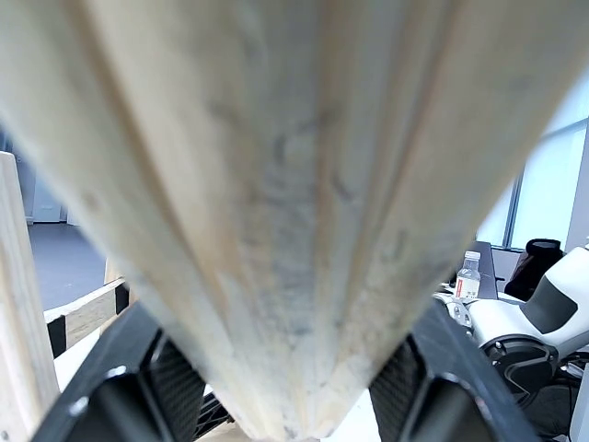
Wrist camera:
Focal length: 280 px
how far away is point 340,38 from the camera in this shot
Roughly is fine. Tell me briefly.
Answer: Along the camera's viewing axis, point 340,38 is 3 centimetres out.
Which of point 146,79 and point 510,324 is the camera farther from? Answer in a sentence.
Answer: Of point 146,79 and point 510,324, the more remote from the camera is point 510,324.
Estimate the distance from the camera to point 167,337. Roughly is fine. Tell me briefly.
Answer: Point 167,337 sits 6 centimetres from the camera.
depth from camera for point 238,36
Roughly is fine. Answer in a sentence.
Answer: From the look of it, point 238,36 is 3 centimetres from the camera.
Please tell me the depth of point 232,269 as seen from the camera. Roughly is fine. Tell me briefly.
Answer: The distance between the lens and point 232,269 is 5 centimetres.
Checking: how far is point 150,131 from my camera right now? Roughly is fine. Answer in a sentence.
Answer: Seen from the camera, point 150,131 lies at a depth of 4 centimetres.
